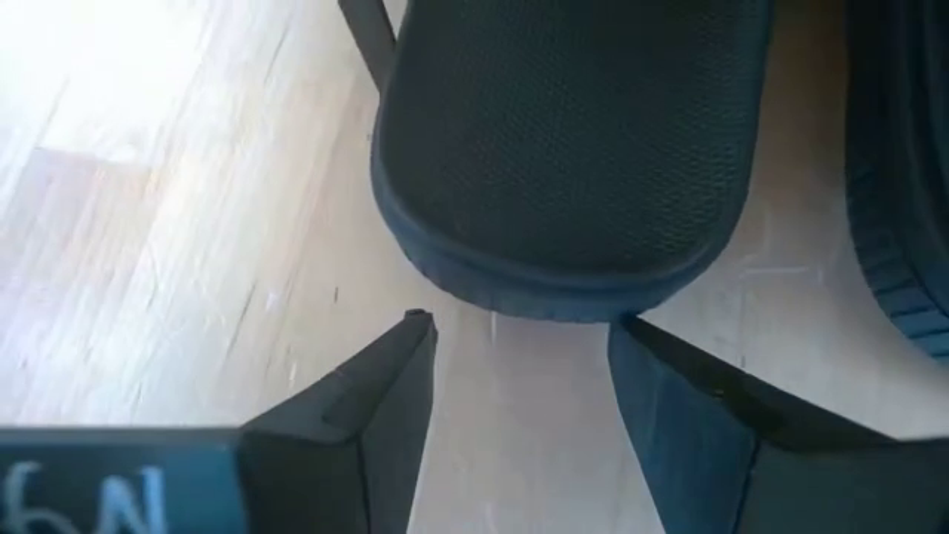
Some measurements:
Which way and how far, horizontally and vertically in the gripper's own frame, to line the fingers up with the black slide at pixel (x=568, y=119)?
1.0 centimeters to the right, 4.9 centimeters up
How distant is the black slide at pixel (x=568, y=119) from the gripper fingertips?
Around 5.1 centimeters
